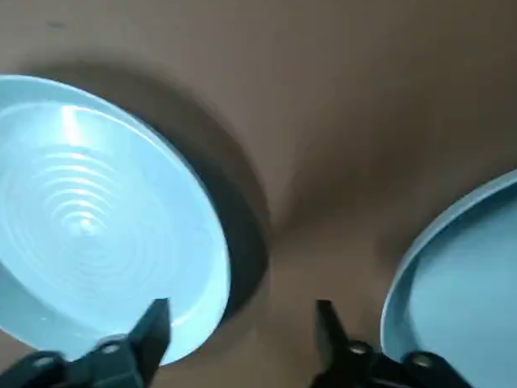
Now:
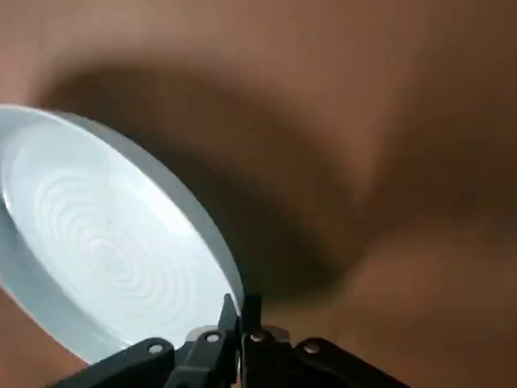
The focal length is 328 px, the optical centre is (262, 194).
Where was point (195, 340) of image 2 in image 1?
on the gripper
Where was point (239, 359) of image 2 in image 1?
on the gripper
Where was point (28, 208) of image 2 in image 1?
out of view
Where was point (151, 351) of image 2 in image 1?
on the gripper
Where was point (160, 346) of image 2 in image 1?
on the gripper
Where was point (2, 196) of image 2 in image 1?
out of view
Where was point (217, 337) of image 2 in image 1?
on the gripper
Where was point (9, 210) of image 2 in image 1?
out of view
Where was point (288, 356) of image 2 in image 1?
on the gripper
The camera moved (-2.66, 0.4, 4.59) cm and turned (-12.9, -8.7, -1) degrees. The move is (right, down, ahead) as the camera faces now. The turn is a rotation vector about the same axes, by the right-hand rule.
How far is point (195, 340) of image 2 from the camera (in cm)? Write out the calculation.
Match in image 1: it moves with the camera, so can't triangulate
Depth by eye ≈ 10.7 cm
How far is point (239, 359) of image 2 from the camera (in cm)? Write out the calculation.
Match in image 1: it moves with the camera, so can't triangulate
Depth by eye ≈ 12.1 cm
